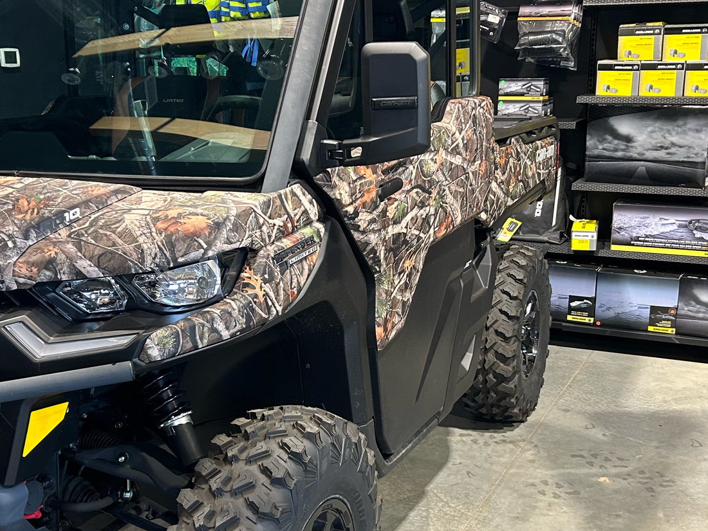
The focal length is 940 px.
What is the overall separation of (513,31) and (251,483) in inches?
181

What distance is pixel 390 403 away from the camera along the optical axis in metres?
2.79

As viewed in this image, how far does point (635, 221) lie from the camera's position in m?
5.46

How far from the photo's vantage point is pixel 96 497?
2.40 meters

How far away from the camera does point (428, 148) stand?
249cm

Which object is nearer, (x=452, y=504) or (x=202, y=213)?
(x=202, y=213)

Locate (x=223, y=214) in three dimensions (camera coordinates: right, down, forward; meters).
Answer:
(-0.28, -0.11, 2.01)

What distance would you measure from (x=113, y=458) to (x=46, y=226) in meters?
0.65

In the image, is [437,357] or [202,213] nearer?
[202,213]

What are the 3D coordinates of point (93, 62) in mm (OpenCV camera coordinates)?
(-695, -539, 2518)

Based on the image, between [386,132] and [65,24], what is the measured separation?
0.96 meters

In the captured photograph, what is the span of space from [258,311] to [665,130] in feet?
13.0

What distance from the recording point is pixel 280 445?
2.15 metres

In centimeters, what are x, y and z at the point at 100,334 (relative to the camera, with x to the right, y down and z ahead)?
(-52, 14, 191)

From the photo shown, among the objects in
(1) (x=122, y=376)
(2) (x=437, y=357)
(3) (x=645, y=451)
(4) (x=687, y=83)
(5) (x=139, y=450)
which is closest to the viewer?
(1) (x=122, y=376)

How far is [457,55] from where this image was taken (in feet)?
10.8

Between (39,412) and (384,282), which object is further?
(384,282)

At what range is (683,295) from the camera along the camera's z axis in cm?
536

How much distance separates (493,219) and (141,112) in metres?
1.66

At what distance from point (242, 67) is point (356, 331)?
2.44 ft

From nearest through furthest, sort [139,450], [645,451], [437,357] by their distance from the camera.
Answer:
[139,450]
[437,357]
[645,451]

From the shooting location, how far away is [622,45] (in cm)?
537

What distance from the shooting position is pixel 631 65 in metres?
5.34
